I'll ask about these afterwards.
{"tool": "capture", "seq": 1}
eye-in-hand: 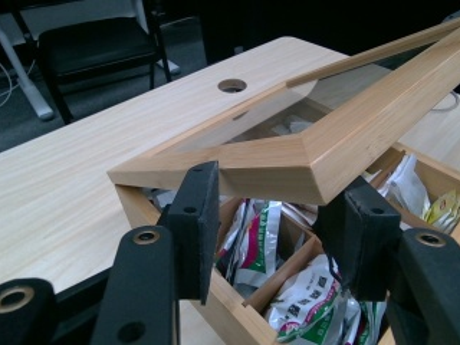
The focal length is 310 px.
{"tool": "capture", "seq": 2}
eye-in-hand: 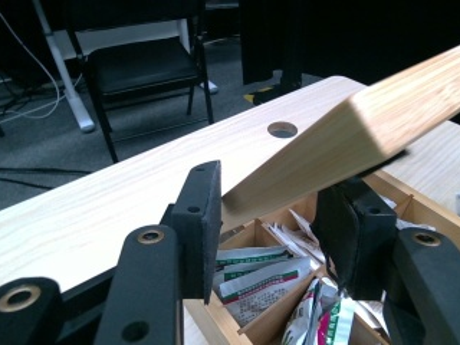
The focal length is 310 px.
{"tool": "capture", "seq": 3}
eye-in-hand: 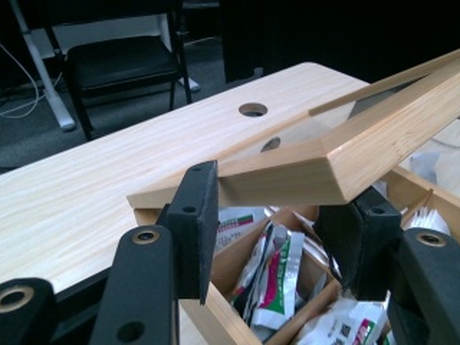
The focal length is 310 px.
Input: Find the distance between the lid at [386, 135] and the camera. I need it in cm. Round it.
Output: 8 centimetres
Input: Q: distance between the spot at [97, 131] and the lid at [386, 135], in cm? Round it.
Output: 171 centimetres
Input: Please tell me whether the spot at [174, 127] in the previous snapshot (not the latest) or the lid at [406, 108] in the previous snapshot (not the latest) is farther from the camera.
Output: the spot at [174, 127] in the previous snapshot (not the latest)
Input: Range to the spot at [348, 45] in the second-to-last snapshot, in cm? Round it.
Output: 131 centimetres
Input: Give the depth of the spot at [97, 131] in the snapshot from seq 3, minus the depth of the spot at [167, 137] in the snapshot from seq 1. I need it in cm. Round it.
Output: 118 centimetres
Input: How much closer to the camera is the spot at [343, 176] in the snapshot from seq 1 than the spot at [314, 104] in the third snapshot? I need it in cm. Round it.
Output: 47 centimetres
